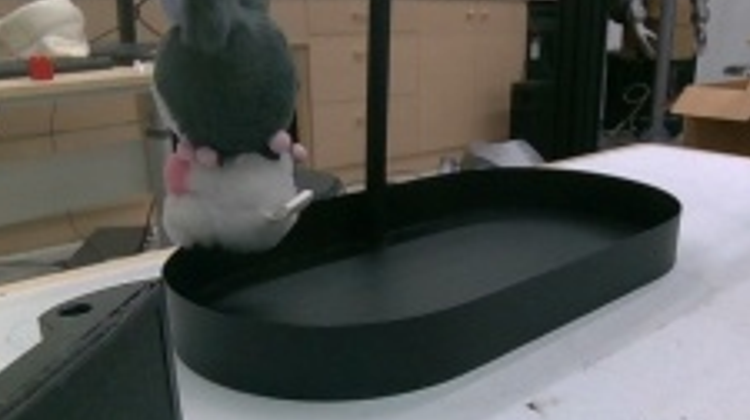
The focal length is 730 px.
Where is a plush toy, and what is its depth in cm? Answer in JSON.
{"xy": [228, 78], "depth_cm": 28.8}
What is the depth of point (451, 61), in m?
3.263
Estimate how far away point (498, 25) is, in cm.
337.2
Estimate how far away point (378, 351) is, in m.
0.257
